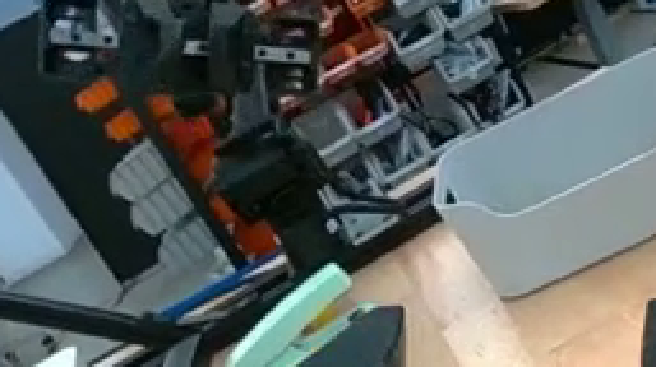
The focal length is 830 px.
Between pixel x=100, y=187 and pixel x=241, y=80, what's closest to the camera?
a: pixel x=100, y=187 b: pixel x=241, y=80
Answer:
b
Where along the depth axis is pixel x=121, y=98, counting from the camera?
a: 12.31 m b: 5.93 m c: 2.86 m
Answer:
c
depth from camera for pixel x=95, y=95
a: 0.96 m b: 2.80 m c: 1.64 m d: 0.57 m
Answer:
b
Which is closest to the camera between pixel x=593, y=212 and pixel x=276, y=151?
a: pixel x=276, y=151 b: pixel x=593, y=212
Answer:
b
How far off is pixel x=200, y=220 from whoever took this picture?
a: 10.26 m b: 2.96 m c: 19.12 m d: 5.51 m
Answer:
b
